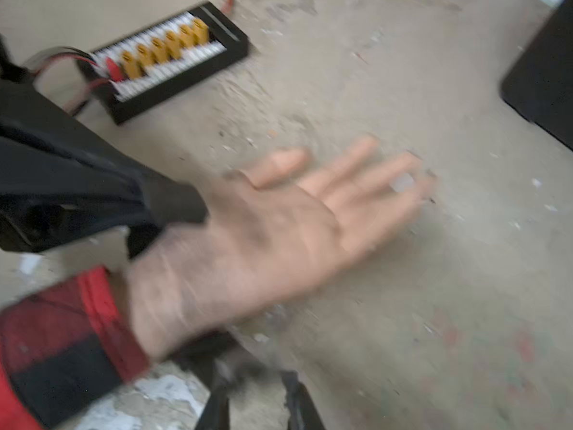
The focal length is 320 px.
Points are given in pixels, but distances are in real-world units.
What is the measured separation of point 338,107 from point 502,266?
17.1cm

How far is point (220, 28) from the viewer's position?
0.296m

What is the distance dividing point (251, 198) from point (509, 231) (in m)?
0.202

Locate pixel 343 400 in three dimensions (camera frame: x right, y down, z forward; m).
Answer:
(0.032, 0.101, 0.193)

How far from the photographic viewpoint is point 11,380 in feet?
0.386

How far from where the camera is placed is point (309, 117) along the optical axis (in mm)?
287

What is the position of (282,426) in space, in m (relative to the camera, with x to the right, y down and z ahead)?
(-0.003, 0.111, 0.182)

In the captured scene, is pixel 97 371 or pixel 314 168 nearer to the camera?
pixel 97 371

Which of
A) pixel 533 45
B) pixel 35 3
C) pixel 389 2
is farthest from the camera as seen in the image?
pixel 389 2

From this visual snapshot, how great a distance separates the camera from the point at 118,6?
0.321 metres

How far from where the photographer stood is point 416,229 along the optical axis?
0.251 m

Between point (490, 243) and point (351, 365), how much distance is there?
0.138 meters

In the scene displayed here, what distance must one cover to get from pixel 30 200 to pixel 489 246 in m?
0.283

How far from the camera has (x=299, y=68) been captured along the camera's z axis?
1.028ft

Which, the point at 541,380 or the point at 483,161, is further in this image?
the point at 483,161

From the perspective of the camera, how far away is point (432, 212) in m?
0.260

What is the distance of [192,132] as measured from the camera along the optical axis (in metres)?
0.263

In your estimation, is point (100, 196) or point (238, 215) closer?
point (100, 196)

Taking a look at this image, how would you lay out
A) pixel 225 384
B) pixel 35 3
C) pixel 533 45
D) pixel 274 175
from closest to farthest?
1. pixel 225 384
2. pixel 274 175
3. pixel 533 45
4. pixel 35 3

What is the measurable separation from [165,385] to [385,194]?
17.2 cm

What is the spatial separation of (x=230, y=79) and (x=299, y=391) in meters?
0.267

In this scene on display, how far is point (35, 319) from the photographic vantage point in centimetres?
12.7

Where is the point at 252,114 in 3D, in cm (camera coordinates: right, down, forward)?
(-3.1, -8.1, 28.0)
